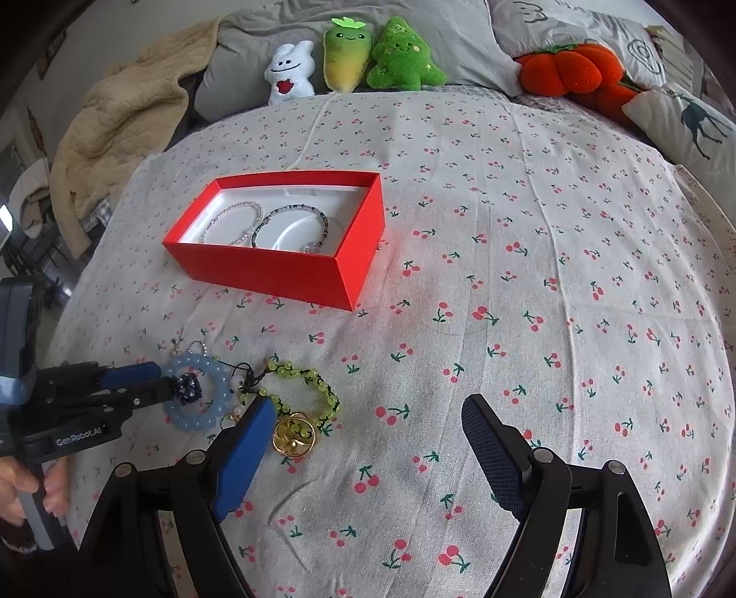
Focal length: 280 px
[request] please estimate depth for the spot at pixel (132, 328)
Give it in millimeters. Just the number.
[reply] 218
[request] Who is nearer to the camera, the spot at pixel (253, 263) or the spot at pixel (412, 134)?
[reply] spot at pixel (253, 263)
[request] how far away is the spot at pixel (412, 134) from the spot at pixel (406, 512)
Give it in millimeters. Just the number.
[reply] 388
